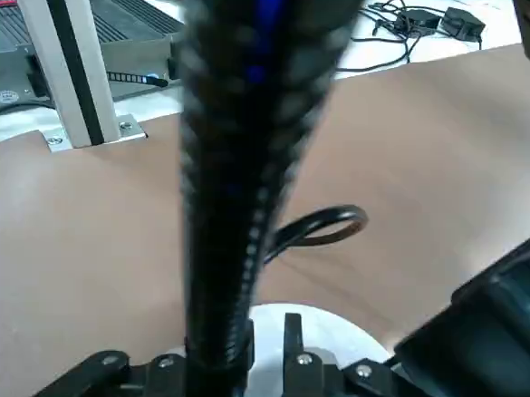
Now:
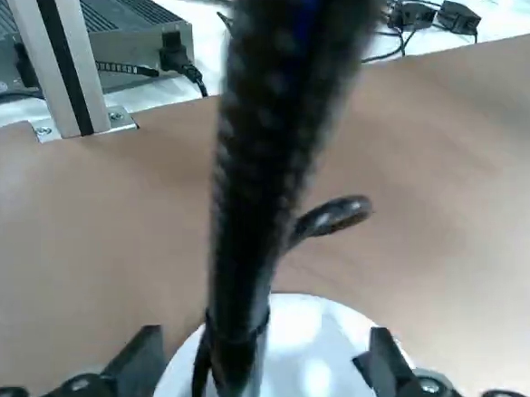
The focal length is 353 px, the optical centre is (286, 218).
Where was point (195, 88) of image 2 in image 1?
hidden
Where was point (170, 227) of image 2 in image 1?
[180, 236]
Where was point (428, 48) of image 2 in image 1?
[432, 55]
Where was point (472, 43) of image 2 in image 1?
[476, 50]
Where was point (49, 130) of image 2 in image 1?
[60, 140]
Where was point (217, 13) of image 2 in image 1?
hidden
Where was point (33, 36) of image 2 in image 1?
[47, 48]
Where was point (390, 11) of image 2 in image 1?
[395, 18]
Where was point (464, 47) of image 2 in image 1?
[468, 54]
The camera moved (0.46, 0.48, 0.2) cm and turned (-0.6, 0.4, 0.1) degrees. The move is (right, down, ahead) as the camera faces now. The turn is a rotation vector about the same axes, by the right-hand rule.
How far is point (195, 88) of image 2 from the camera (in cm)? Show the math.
In image 1: hidden, so can't triangulate
Depth ~ 41.0 cm
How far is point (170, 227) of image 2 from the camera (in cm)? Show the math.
In image 1: (180, 236)
Lens distortion: small
Without the rotation = (180, 236) rotated by (0.6, -0.4, -0.1) degrees = (177, 233)
Shift in x = 177 - 170 = 7 px, too small to triangulate
Depth ~ 25.0 cm
